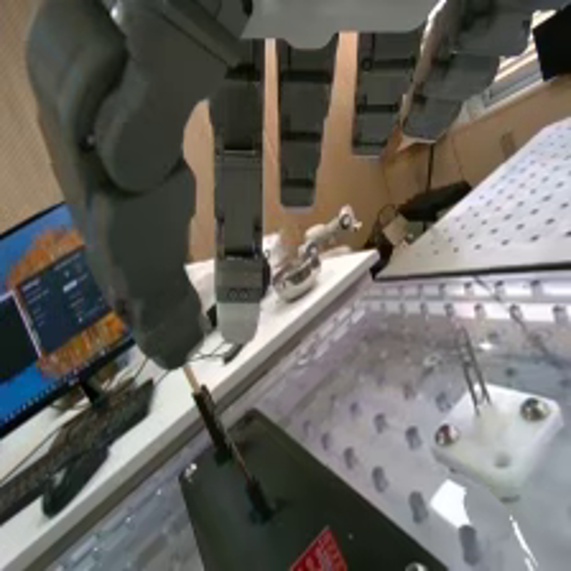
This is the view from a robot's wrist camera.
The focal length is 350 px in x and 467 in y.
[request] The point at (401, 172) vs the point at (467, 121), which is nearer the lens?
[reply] point at (467, 121)
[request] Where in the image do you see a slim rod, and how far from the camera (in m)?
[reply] (233, 449), 0.175 m
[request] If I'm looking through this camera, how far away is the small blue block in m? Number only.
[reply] No small blue block visible.
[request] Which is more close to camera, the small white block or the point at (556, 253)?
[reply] small white block
